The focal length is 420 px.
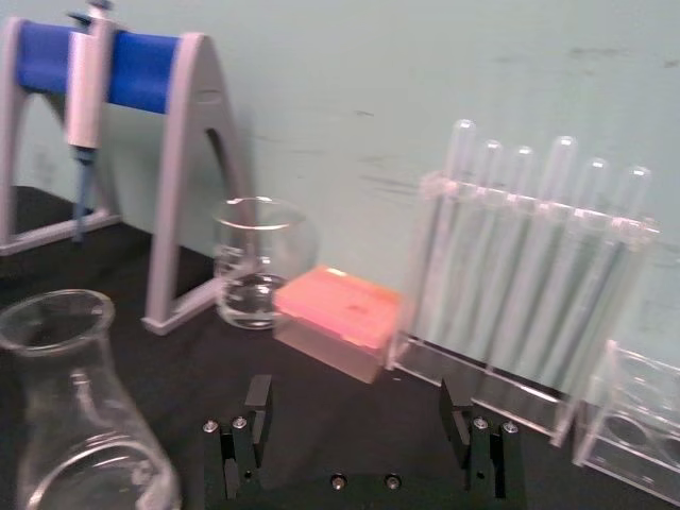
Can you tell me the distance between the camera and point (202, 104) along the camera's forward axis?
0.375m

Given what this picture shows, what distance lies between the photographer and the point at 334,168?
17.09 inches

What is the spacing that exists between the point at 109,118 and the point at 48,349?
51.9 centimetres

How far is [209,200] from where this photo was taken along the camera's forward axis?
0.540 meters

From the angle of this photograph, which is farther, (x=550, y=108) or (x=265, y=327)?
(x=265, y=327)

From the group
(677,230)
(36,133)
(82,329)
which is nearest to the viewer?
(82,329)

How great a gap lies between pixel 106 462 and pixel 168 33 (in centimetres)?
46.4

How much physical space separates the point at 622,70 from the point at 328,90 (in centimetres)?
24.0

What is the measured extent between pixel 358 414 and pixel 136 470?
177mm

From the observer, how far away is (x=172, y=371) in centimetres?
37.1

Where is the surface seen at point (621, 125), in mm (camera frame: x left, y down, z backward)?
(-205, -94, -300)

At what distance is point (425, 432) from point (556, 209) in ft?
0.660

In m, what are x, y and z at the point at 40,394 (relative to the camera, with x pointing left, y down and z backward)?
(0.133, 0.063, -0.187)

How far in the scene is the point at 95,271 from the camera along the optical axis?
508 millimetres

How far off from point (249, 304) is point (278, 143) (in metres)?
0.177

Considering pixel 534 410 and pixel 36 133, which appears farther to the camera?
pixel 36 133

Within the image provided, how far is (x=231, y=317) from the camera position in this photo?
0.433 m

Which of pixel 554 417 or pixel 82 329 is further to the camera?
pixel 554 417

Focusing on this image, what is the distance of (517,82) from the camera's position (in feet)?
1.061

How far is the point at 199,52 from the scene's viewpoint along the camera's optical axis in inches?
14.03

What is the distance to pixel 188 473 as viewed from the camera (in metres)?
0.286

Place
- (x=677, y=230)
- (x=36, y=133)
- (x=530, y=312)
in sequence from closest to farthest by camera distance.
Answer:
(x=677, y=230) → (x=530, y=312) → (x=36, y=133)

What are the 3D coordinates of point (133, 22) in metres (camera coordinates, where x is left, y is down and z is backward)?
(0.250, -0.285, -0.508)
